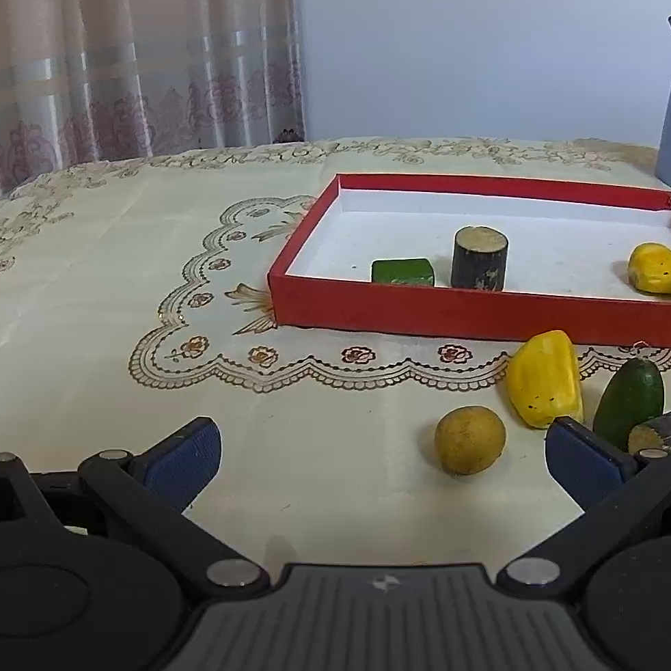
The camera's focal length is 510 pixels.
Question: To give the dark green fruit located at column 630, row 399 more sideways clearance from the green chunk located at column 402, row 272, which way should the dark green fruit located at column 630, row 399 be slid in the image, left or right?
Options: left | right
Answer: right

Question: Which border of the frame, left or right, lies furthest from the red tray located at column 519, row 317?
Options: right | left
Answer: left

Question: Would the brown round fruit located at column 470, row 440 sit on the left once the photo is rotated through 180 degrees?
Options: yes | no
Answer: yes

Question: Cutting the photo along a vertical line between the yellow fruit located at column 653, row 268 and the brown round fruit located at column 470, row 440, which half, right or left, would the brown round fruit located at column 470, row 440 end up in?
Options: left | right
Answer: left

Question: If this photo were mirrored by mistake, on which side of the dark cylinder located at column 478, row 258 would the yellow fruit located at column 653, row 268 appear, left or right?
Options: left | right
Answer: left

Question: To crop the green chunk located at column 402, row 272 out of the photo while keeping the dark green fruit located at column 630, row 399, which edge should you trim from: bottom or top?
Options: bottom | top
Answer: top

